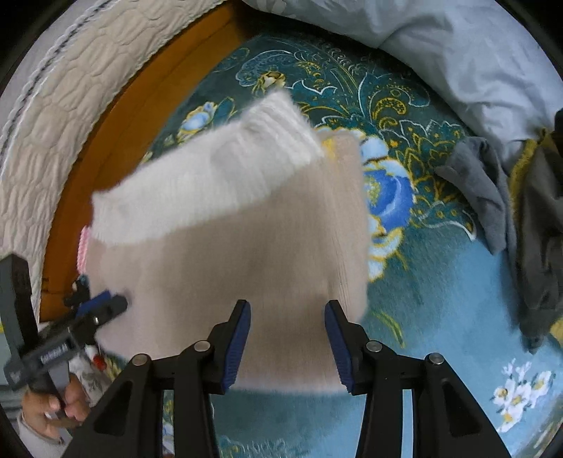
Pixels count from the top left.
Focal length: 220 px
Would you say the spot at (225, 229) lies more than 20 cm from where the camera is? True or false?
False.
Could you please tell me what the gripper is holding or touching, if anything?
The black gripper fingers reach over the beige, fuzzy-edged fabric item, but it isn't clear whether they are touching it.
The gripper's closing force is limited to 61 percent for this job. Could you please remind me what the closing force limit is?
61 percent
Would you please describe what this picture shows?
A view from above shows black gripper fingers over a folded beige and cream fabric item on a blue floral cloth, with grey fabric on the right and a wooden edge and quilted white fabric on the left.
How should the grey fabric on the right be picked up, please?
Pinch a loose fold gently.
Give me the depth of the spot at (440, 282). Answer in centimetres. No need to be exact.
The camera's distance to the spot at (440, 282) comes out to 19 cm.
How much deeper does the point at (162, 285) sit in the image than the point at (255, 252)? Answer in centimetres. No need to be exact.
The point at (162, 285) is more remote from the camera than the point at (255, 252) by 3 cm.
